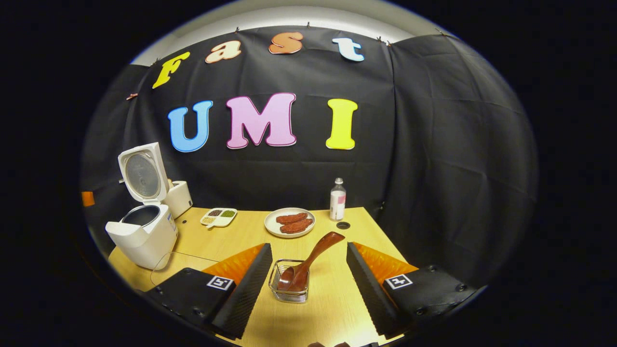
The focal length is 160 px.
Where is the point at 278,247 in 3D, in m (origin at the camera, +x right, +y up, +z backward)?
(-0.102, -0.268, -0.461)

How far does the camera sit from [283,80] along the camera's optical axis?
0.653m

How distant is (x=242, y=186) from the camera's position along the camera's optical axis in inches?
31.26

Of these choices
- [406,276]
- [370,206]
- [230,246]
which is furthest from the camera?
[370,206]

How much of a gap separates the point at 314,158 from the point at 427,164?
0.627 metres

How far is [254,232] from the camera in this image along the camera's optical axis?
541 mm

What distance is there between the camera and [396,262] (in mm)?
87

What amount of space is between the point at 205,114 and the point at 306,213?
0.791 meters

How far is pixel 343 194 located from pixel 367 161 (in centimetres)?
37.4

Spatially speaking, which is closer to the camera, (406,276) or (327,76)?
(406,276)

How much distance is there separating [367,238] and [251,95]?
0.903m

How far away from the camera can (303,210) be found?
687 mm

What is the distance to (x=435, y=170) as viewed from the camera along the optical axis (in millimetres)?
597

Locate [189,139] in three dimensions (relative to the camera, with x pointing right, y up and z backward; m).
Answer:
(-0.667, 0.240, -0.636)

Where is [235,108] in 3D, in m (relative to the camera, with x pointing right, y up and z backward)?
(-0.381, 0.403, -0.662)

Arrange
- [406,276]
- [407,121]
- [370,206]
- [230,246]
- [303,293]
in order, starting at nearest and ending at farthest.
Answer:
1. [406,276]
2. [303,293]
3. [230,246]
4. [407,121]
5. [370,206]

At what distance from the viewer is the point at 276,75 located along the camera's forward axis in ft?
2.092

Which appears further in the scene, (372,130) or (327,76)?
(372,130)

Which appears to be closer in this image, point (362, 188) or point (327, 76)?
point (327, 76)

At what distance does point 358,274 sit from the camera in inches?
3.71

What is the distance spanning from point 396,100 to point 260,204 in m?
1.112

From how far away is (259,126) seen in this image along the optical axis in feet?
2.344

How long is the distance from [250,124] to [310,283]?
0.791 m
